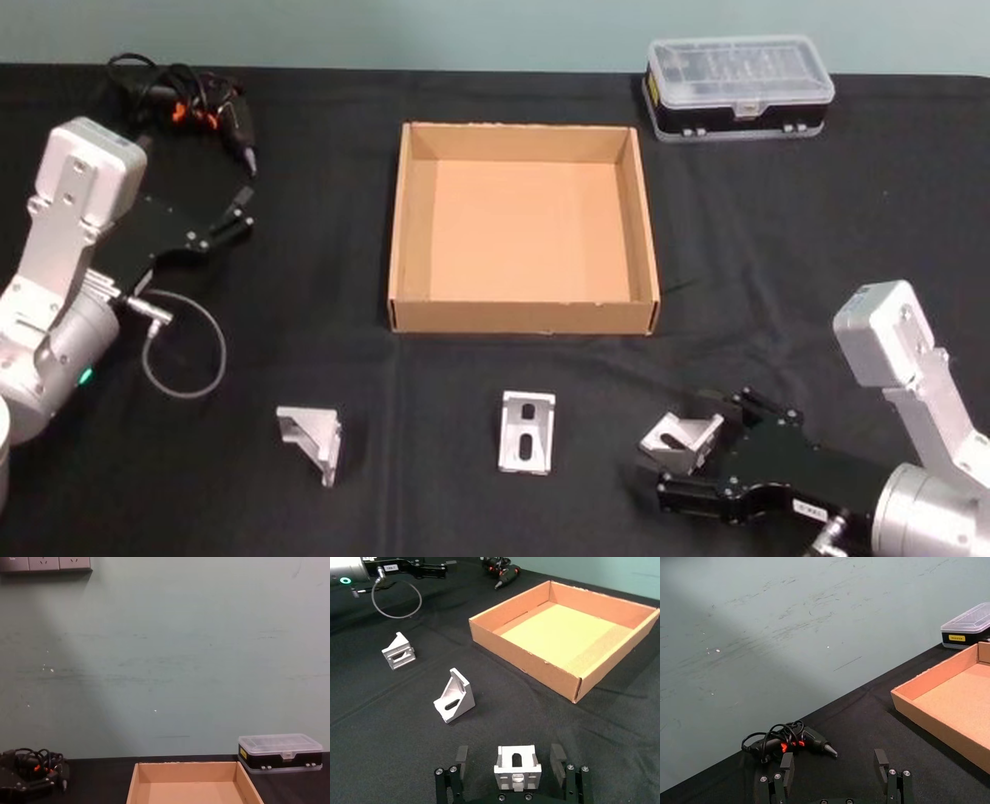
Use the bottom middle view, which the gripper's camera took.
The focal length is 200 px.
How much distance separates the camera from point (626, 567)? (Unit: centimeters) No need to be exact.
Approximately 61 cm.
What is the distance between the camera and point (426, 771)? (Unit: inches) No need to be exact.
Maybe 8 in.
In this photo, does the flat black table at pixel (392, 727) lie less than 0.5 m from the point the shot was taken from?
Yes.
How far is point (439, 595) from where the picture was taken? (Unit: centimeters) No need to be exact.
50 cm.
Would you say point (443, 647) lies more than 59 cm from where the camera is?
No.
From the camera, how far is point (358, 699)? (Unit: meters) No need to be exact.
0.27 m from the camera.
